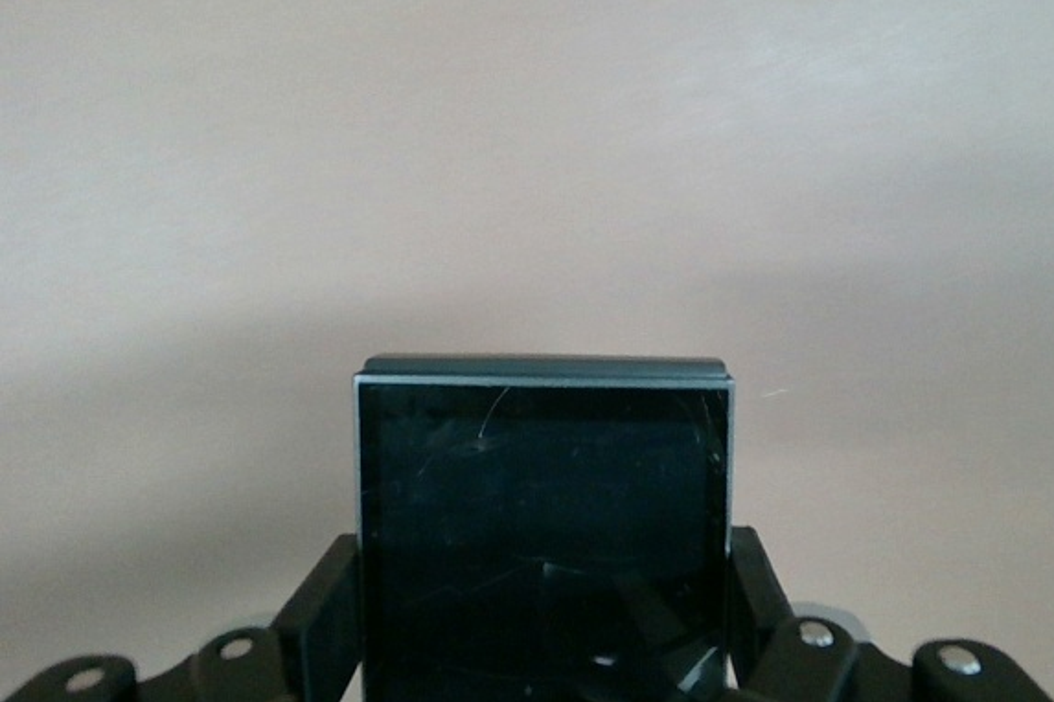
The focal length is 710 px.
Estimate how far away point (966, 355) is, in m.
0.35
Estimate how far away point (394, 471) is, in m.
0.14
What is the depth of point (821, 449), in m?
0.35
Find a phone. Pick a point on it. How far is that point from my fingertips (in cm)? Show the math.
Where the fingertips would meet: at (546, 554), depth ≈ 16.4 cm
Phone: at (545, 495), depth ≈ 13.6 cm
Ahead = object depth − fingertip depth = 13.6 − 16.4 = -2.8 cm
Right of the fingertips ≈ 0.2 cm
Down from the fingertips ≈ -2.1 cm
Distance = √(ahead² + right² + down²) = √((-2.8)² + 0.2² + (-2.1)²) = 3.5 cm
